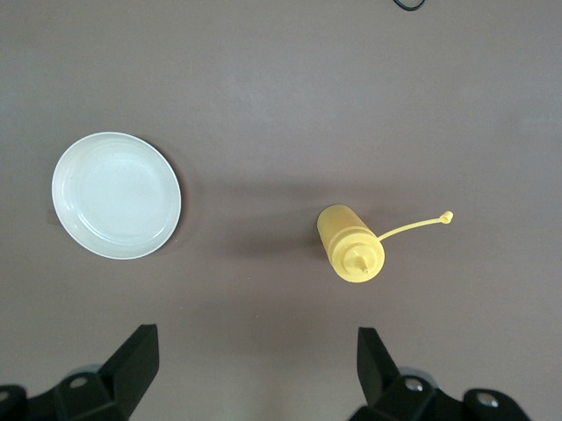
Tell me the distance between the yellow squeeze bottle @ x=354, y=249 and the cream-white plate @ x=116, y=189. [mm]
384 mm
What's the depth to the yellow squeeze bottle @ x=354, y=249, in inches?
15.2 in
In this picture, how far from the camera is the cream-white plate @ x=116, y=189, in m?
0.535 m
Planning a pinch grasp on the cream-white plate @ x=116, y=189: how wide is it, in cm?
19.7 cm
